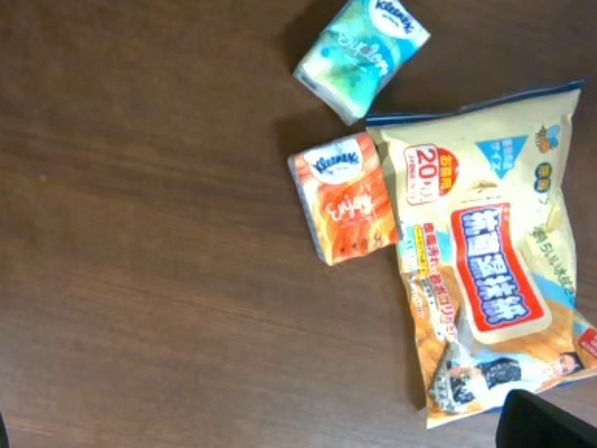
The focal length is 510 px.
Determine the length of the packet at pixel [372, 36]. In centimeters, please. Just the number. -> 7.6
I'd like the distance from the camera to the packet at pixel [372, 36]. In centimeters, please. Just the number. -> 31.5
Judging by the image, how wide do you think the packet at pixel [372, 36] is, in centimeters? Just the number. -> 5.2
